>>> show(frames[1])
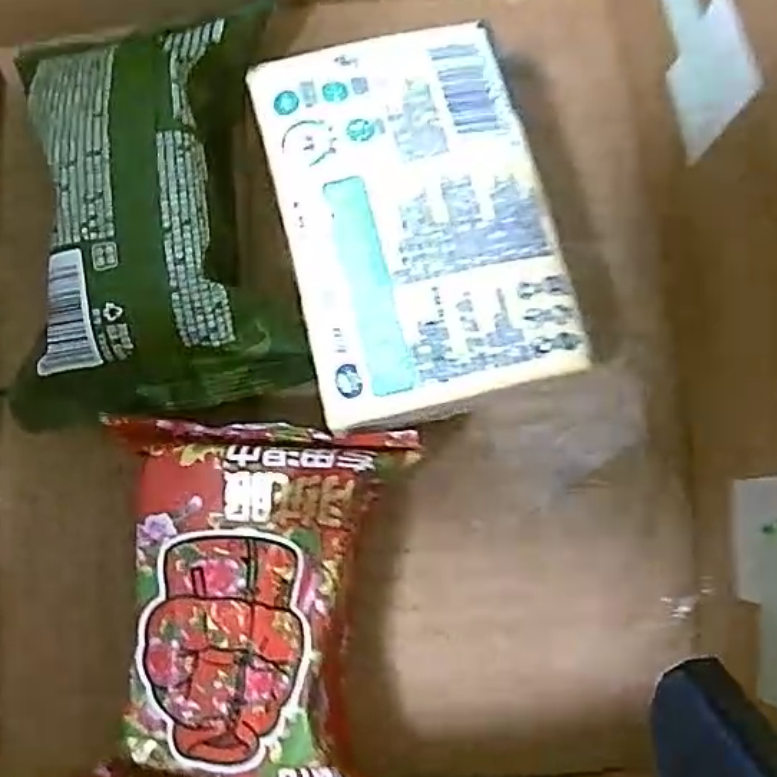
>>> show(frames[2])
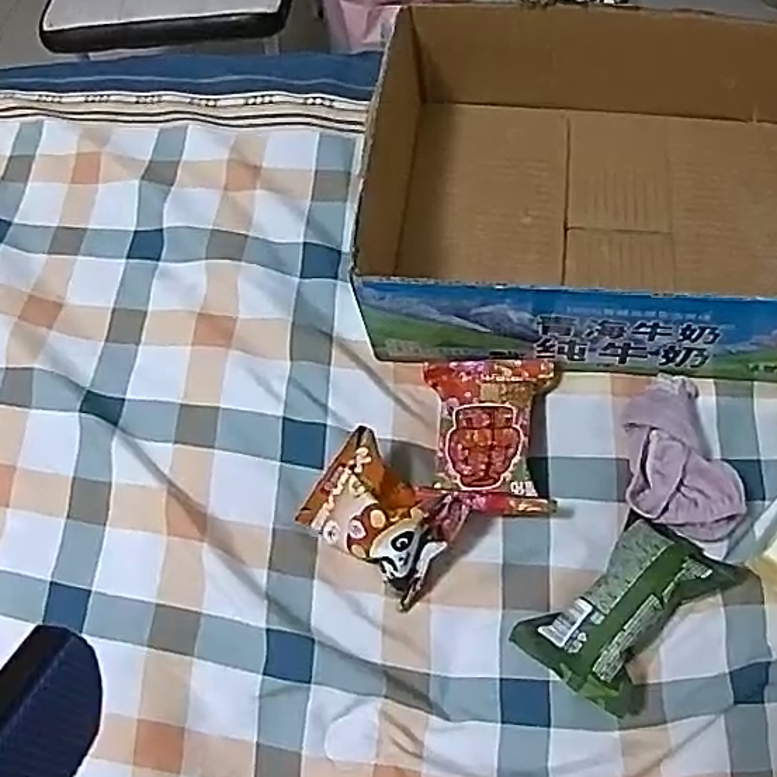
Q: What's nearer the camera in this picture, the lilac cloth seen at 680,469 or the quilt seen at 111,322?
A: The lilac cloth.
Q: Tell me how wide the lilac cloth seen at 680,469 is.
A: Approximately 6.0 centimetres.
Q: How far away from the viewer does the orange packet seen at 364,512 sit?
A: Approximately 50.1 centimetres.
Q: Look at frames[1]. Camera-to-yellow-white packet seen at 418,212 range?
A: Approximately 19.6 centimetres.
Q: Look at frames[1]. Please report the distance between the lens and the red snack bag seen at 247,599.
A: Approximately 20.8 centimetres.
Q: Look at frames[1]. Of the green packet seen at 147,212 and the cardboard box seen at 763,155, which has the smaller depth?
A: The cardboard box.
